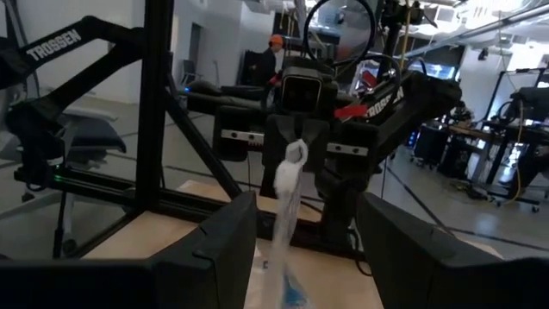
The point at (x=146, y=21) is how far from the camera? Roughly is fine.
About 17in.
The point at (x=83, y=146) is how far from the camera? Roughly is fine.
About 52in.
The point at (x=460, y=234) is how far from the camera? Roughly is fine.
About 94in.
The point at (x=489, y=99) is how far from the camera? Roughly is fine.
About 165in.
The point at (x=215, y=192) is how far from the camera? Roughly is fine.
About 25in.
